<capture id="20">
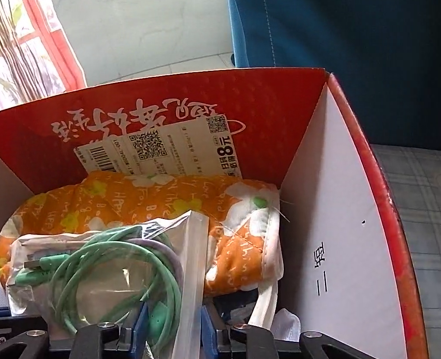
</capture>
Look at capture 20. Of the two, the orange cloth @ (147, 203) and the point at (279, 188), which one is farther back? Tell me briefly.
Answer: The point at (279, 188) sits farther back.
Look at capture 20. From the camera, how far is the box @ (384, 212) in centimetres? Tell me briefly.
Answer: The box @ (384, 212) sits about 11.7 centimeters away.
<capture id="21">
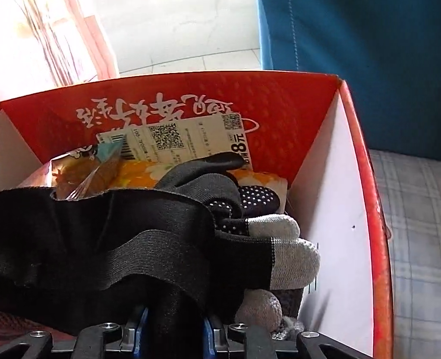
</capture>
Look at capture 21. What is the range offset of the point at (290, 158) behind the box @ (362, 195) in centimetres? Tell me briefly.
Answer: Estimated 11.6 centimeters.
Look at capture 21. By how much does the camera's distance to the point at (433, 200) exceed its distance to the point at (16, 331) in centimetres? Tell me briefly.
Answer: 14.0 centimeters.
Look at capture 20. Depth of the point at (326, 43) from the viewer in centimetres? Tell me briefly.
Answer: 29.4 centimeters.
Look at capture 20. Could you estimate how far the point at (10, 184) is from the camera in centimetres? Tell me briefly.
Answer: 26.4 centimeters or so.
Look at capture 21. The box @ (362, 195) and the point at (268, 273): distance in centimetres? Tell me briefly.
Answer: My estimate is 5.6 centimeters.
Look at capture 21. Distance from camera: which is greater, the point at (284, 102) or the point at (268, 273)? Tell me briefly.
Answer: The farther one is the point at (284, 102).
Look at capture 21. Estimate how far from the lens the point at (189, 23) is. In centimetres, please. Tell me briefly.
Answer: 175.1 centimeters from the camera.
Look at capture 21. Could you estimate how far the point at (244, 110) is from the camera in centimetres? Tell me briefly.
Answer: Maybe 23.2 centimeters.
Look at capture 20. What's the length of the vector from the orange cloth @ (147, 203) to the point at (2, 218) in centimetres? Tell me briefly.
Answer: The distance is about 15.3 centimeters.
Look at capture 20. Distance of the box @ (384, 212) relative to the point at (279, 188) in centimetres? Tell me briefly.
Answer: Roughly 14.8 centimeters in a straight line.
